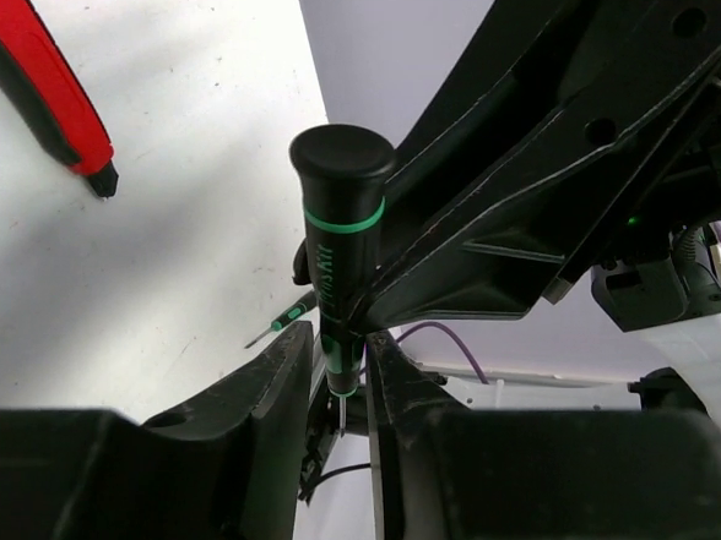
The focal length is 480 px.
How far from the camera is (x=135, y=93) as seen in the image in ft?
1.006

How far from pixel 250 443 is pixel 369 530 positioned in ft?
2.659

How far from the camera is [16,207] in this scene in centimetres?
23.5

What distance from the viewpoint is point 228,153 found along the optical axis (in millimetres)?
401

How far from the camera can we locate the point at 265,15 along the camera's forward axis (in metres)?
0.451

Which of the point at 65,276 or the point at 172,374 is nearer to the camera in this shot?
the point at 65,276

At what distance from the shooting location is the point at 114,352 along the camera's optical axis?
29.3 cm

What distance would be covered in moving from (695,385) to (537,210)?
0.272 meters

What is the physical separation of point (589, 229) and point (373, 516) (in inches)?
30.34

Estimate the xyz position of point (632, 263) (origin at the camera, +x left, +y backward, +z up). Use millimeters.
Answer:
(-132, -234, 3)

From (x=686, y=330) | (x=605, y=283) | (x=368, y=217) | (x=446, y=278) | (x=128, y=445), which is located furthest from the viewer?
(x=686, y=330)

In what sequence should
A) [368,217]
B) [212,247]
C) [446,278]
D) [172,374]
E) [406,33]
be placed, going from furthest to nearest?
[406,33] > [212,247] > [172,374] > [446,278] > [368,217]

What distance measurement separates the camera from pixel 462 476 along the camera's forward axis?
0.036 metres

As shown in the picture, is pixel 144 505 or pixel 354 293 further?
pixel 354 293

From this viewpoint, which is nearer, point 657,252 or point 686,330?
point 657,252

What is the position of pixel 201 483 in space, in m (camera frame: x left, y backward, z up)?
(0.018, -0.053, -0.024)

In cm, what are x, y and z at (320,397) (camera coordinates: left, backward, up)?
(4.7, -56.4, -15.0)

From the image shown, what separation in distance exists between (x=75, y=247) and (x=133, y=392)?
0.101 m

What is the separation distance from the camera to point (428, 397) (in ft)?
0.283

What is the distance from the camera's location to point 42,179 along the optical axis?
248 millimetres

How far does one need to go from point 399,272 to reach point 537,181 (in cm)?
4.3

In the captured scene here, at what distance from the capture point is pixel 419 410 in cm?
8.0

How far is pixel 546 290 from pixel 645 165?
0.051 metres
